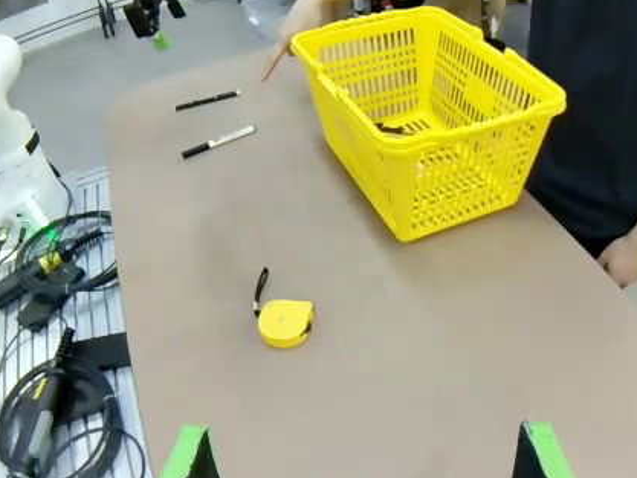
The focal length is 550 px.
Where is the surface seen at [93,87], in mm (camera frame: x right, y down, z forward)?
(-1414, -951, 3214)

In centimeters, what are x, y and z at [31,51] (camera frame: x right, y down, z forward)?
(-236.6, -154.6, 396.3)

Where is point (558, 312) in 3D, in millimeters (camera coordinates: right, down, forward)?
(287, 87, 621)

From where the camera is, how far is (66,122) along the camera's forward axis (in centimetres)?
293.4

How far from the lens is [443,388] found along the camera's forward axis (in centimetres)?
57.1

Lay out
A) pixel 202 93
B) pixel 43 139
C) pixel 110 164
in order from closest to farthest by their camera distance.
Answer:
1. pixel 110 164
2. pixel 202 93
3. pixel 43 139

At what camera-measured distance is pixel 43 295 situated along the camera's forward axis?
0.925m

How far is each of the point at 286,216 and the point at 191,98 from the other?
448mm

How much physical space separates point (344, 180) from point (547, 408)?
455mm

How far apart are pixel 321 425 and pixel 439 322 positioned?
0.184m

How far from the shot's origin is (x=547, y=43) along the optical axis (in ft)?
2.616

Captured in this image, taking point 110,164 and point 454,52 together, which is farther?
point 110,164

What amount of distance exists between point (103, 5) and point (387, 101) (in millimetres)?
3699

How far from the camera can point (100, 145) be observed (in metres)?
2.684

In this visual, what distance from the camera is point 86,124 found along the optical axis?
2.874 m

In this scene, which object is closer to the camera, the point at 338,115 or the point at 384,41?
the point at 338,115

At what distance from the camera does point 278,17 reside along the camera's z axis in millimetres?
3374

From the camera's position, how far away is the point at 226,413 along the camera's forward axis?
58.0 centimetres

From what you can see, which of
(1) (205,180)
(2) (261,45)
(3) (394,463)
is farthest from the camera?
(2) (261,45)

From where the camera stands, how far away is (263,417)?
571mm

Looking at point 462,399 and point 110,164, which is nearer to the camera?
point 462,399

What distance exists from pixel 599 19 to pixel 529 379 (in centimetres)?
50.8

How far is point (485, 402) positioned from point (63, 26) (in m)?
4.442
